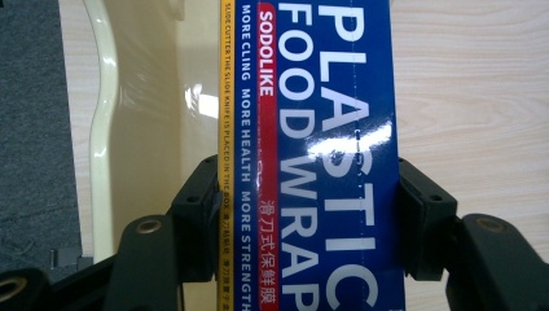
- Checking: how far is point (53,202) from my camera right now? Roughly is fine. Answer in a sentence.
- The z-distance from the camera to point (53,202) is 0.93 meters.
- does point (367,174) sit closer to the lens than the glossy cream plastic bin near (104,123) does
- Yes
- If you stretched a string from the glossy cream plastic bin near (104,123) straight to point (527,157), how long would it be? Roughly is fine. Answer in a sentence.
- The 3D distance between the glossy cream plastic bin near (104,123) and point (527,157) comes to 0.47 meters.
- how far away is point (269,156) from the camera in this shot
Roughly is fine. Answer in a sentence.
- The camera's distance to point (269,156) comes out to 0.08 meters.
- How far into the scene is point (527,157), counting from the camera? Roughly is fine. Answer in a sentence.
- In camera coordinates, point (527,157) has a depth of 0.36 meters.
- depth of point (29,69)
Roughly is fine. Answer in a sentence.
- Looking through the camera, point (29,69) is about 0.91 meters away.
